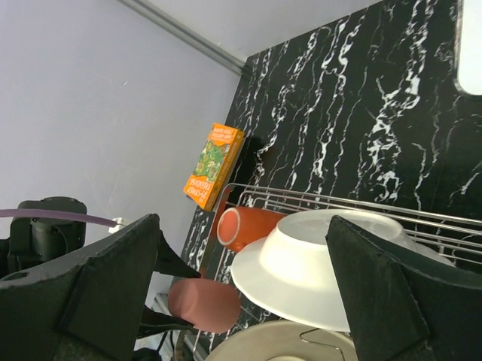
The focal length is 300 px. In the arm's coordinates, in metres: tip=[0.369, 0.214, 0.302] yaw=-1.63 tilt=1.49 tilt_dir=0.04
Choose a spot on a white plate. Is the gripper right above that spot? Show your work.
White plate: at (316, 271)
Going straight down, the gripper lands at: (458, 296)
Gap right in the picture ~ -0.036 m
Gap up in the picture ~ 0.002 m
Picture right, in the arm's axes = (cos(yaw), sin(yaw)) = (cos(-1.63), sin(-1.63)) = (-0.059, -0.998)
Picture up, in the arm's axes = (-sin(yaw), cos(yaw)) = (0.998, -0.059)
Move = gap right * picture right + gap up * picture up = -0.036 * (-0.059, -0.998) + 0.002 * (0.998, -0.059) = (0.004, 0.036) m
Goal = tip + move = (0.369, 0.214) + (0.004, 0.036) = (0.373, 0.250) m
Distance to move = sqrt(0.004**2 + 0.036**2) = 0.036 m
Lined up (within 0.02 m)? 0.036 >= 0.02, so no
